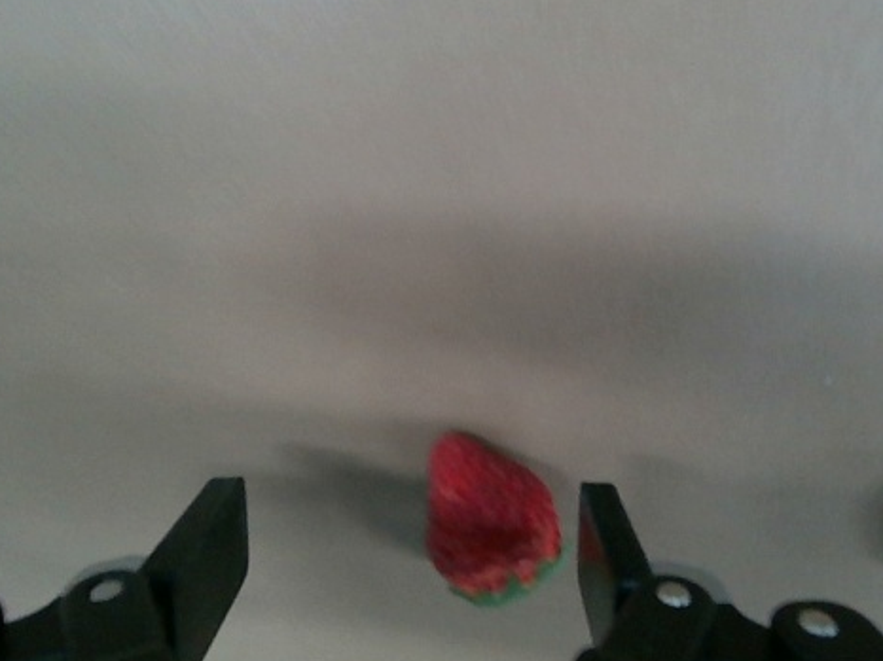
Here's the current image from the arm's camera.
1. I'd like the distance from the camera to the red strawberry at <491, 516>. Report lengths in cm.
~16.4 centimeters
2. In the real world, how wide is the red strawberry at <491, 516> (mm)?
~29 millimeters
